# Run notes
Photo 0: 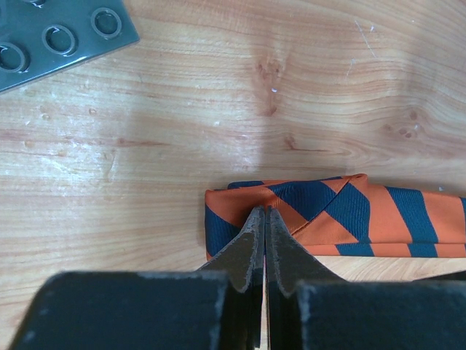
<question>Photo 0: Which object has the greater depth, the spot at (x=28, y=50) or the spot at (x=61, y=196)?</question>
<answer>The spot at (x=61, y=196).</answer>
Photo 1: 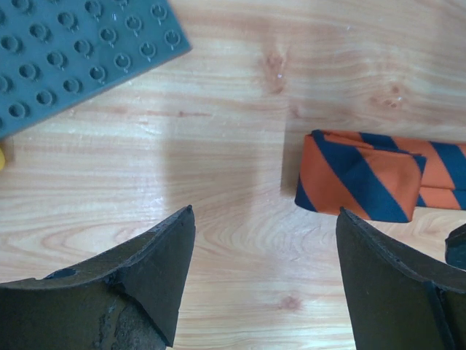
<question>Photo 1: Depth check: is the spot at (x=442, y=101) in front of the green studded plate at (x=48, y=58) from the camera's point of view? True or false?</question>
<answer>False.</answer>
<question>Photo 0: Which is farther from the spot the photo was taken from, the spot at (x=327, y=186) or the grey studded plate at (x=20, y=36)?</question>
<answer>The spot at (x=327, y=186).</answer>
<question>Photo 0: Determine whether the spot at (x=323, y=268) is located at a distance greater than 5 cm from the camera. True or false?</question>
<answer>True.</answer>
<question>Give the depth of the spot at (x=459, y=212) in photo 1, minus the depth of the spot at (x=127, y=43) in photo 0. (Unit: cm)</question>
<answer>11.8 cm.</answer>
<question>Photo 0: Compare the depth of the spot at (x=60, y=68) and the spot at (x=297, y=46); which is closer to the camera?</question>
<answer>The spot at (x=60, y=68).</answer>
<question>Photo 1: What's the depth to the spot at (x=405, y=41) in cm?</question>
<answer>Approximately 21.6 cm.</answer>
